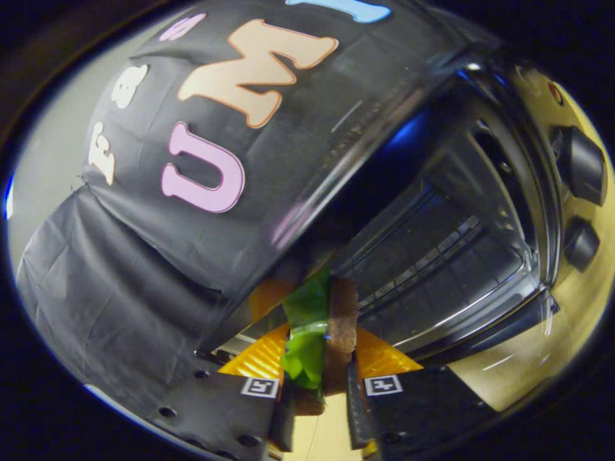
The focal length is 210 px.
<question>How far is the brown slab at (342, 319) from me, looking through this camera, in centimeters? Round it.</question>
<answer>10 cm.</answer>
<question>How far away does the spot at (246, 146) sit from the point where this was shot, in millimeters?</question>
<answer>504 mm.</answer>
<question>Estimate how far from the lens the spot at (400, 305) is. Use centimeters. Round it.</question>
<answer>21 cm.</answer>
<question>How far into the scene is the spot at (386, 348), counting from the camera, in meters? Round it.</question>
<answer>0.09 m.</answer>
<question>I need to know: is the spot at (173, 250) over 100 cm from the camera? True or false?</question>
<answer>False.</answer>
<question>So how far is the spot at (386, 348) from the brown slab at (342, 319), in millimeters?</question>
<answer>31 mm.</answer>
